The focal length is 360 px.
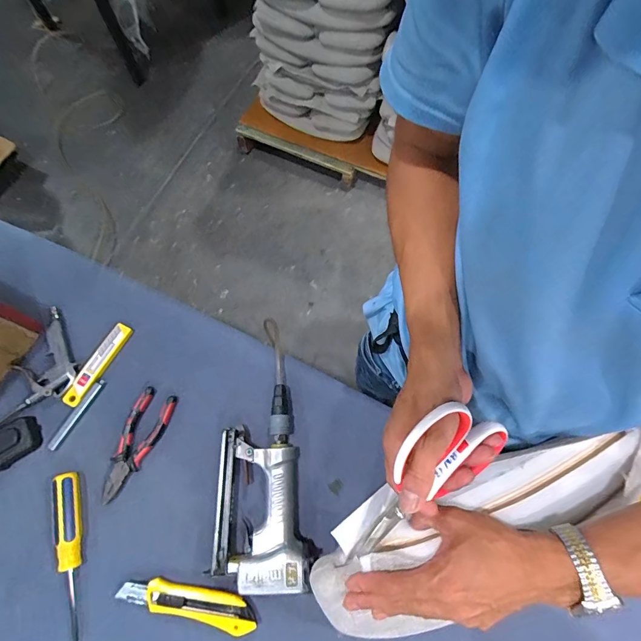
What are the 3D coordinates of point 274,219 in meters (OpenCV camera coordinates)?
(-0.192, -0.418, 1.493)

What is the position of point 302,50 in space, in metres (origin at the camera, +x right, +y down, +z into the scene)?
(-0.058, -0.850, 1.136)

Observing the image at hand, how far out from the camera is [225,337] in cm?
58.7

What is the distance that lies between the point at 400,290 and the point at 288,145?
126.8cm

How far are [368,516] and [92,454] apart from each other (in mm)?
401

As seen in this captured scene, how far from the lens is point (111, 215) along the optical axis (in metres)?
1.432

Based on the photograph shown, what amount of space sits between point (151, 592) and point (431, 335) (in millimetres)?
464

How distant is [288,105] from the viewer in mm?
1366

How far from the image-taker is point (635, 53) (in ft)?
0.410

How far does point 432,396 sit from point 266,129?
1.460m

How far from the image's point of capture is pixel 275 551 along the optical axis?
0.447 meters

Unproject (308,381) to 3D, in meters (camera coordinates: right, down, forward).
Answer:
(-0.020, 0.096, 0.567)

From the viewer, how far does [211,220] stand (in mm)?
1478

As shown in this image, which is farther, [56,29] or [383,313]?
[56,29]

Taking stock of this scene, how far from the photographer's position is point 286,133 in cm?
144.3

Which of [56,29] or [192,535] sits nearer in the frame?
[192,535]

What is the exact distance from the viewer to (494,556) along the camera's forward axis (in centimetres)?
29.0

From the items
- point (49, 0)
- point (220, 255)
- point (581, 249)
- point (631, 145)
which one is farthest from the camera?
point (49, 0)

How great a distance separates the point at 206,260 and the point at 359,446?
3.662 ft

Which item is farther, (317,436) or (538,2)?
(317,436)

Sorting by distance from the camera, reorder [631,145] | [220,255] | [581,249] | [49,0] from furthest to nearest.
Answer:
[49,0]
[220,255]
[581,249]
[631,145]

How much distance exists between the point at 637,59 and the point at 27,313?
2.313 feet

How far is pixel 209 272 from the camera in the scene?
4.724ft
